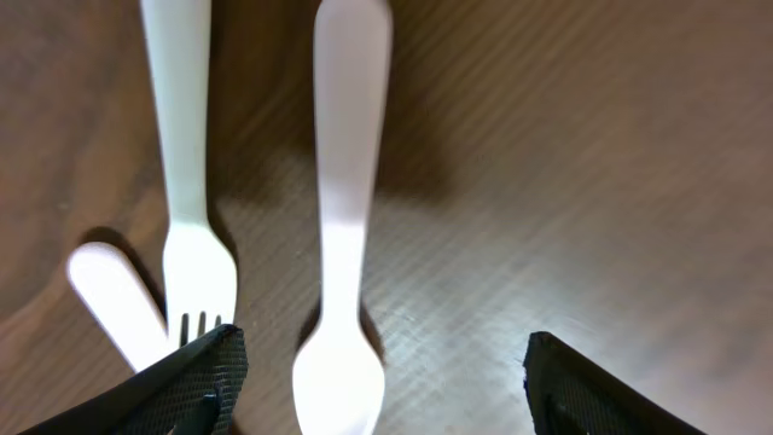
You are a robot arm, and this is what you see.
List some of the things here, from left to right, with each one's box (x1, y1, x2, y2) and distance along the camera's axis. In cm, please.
1. white plastic spoon: [66, 242, 172, 372]; 14.1 cm
2. white plastic fork: [141, 0, 237, 348]; 13.7 cm
3. white plastic spoon: [293, 0, 393, 435]; 14.6 cm

